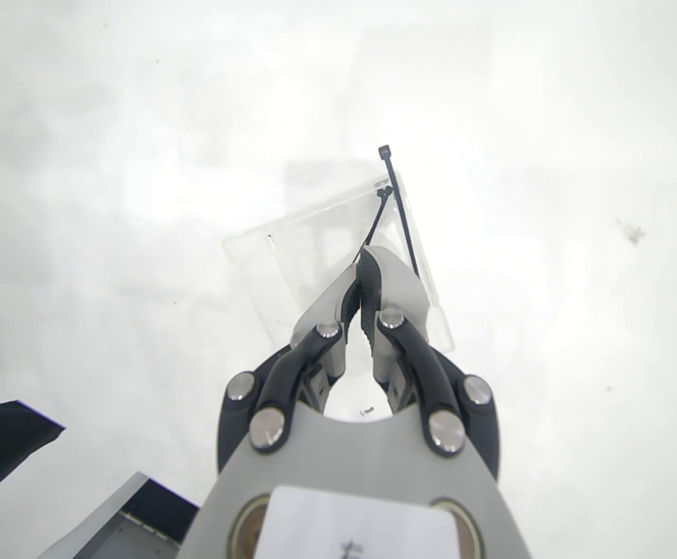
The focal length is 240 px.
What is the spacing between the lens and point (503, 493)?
192 mm

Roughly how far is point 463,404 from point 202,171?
0.600ft

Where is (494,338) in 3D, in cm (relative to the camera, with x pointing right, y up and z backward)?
(9.3, -5.3, -16.2)

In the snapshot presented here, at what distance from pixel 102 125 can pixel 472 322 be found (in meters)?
0.272

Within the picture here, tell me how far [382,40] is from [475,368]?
21.1 cm

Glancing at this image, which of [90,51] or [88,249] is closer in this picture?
[90,51]

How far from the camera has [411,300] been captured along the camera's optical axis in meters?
0.091

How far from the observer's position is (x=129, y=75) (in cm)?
14.1

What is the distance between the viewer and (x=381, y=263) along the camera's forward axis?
0.340 feet

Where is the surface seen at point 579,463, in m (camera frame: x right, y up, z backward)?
(0.169, -0.154, -0.179)

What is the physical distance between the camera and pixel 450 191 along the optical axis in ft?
0.460

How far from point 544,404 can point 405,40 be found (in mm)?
251

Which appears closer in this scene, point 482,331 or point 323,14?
point 323,14

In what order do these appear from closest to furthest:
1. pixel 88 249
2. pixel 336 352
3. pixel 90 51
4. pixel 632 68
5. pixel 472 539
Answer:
1. pixel 472 539
2. pixel 336 352
3. pixel 632 68
4. pixel 90 51
5. pixel 88 249

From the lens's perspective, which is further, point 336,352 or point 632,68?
point 632,68

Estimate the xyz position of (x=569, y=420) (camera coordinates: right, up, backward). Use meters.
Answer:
(0.155, -0.116, -0.173)

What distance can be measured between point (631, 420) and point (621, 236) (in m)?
0.139

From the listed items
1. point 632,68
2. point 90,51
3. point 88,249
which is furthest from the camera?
point 88,249

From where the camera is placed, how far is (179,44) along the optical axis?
13.4 cm

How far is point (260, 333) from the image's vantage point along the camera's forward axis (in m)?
0.178

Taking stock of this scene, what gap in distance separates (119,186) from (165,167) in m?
0.037

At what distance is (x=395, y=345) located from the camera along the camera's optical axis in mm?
78

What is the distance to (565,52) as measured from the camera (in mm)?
118
